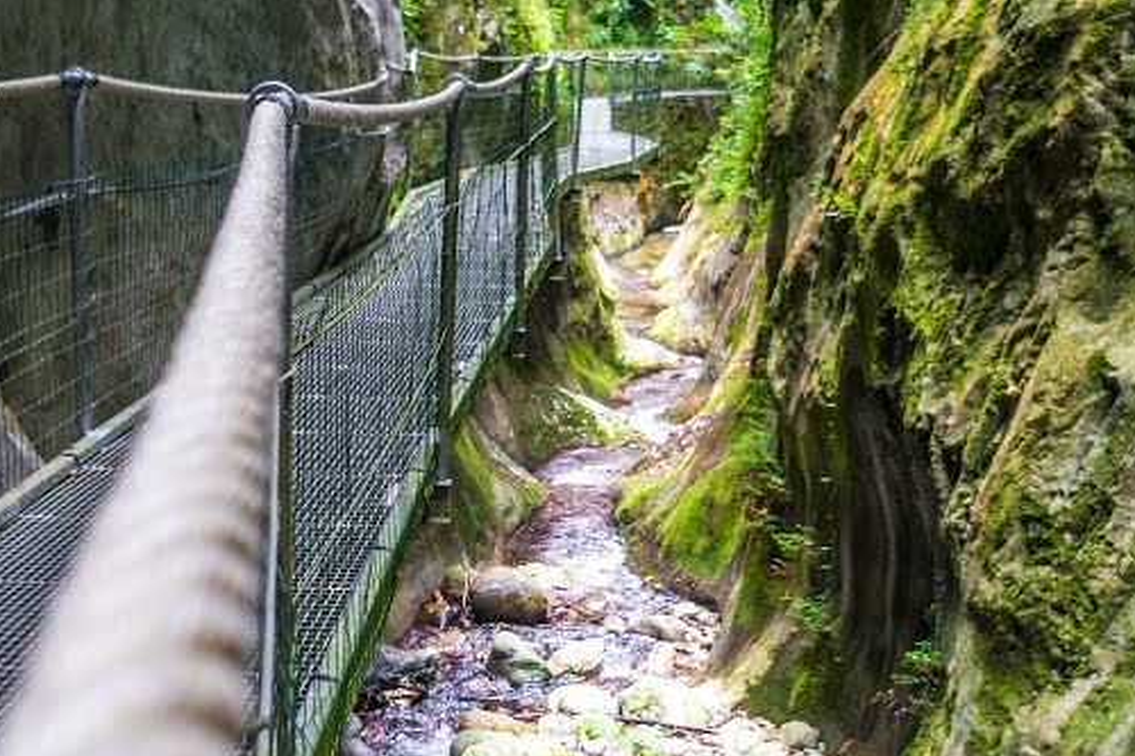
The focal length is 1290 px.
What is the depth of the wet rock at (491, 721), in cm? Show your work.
Endpoints: (458, 719), (536, 723)
Physical size ≈ 33.3 cm
Size in the image = √((536 - 458)² + (723 - 719)²) = 78 px
Depth = focal length × physical size / size in the image = 1290 × 33.3 / 78 = 550.7 cm
